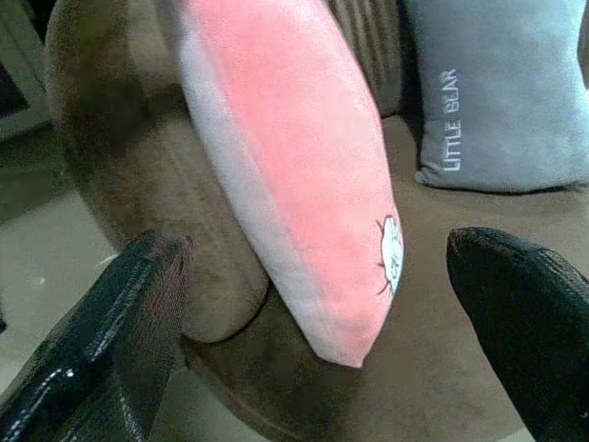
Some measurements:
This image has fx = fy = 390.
the spot at (141, 217) vs the spot at (541, 80), which is further away The spot at (541, 80).
Say the depth of the spot at (364, 290). 0.338 meters.
Please tell me the depth of the spot at (208, 195) as seen from the camera. 0.354 meters.
How far from the camera would you say the spot at (492, 158) is? 0.507 meters.
Tell me how far into the scene the spot at (153, 221) sits, measured from the camera. 0.330 meters.
depth from camera for the spot at (73, 71) 0.339 meters.
